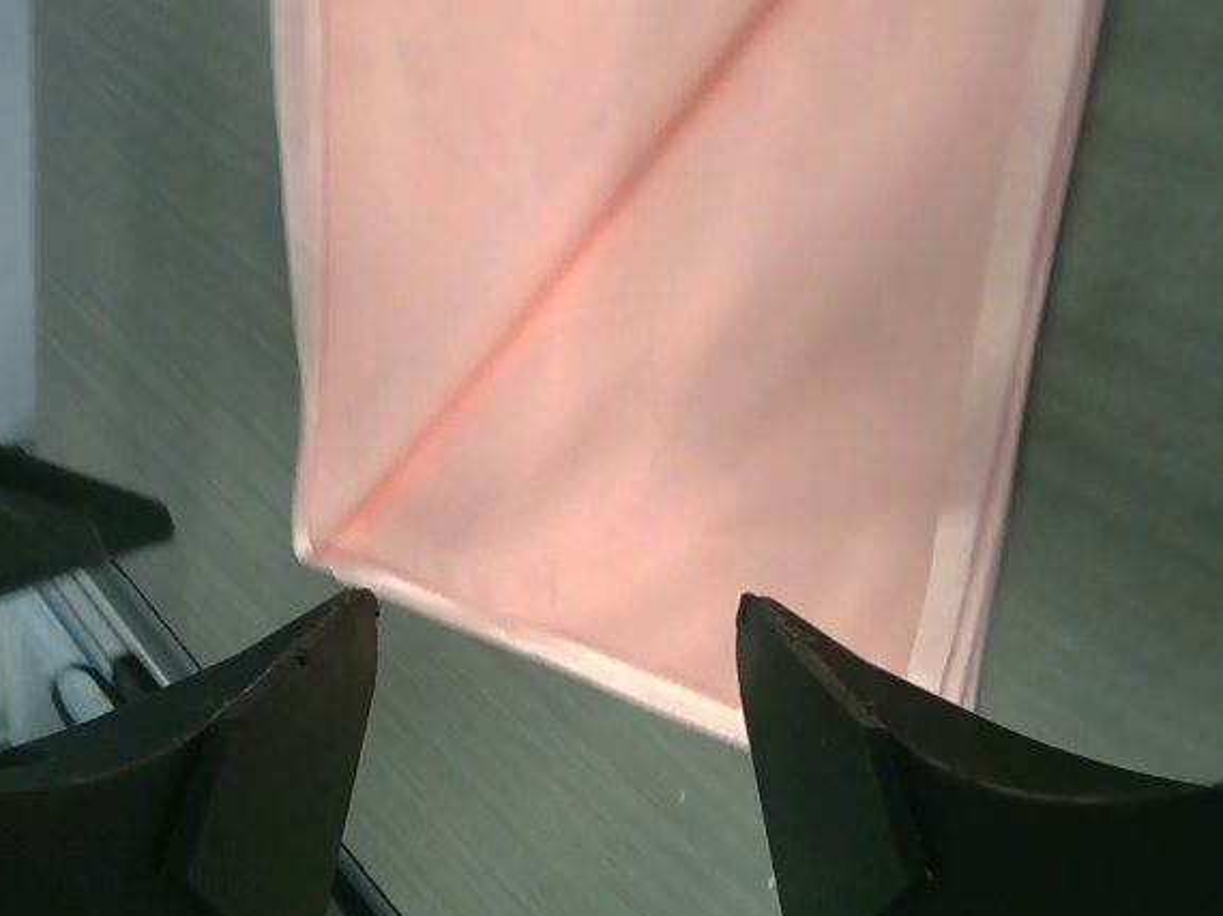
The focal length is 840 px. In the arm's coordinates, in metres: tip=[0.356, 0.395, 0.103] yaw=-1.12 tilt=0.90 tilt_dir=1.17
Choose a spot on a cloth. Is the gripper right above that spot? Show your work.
Cloth: pixel (672, 288)
Where the gripper would land: (762, 529)
Offset right in the image ≈ -0.027 m
Offset up in the image ≈ 0.059 m
Image right, in the arm's axes = (cos(yaw), sin(yaw)) = (cos(-1.12), sin(-1.12)) = (0.436, -0.900)
Image up, in the arm's axes = (-sin(yaw), cos(yaw)) = (0.900, 0.436)
Move = offset right × image right + offset up × image up = -0.027 × (0.436, -0.900) + 0.059 × (0.900, 0.436) = (0.041, 0.050) m
Target = tip + move = (0.356, 0.395) + (0.041, 0.050) = (0.397, 0.445) m
Distance to move = √(0.041² + 0.050²) = 0.065 m
Lined up (within 0.02 m)? 0.065 ≥ 0.02, so no
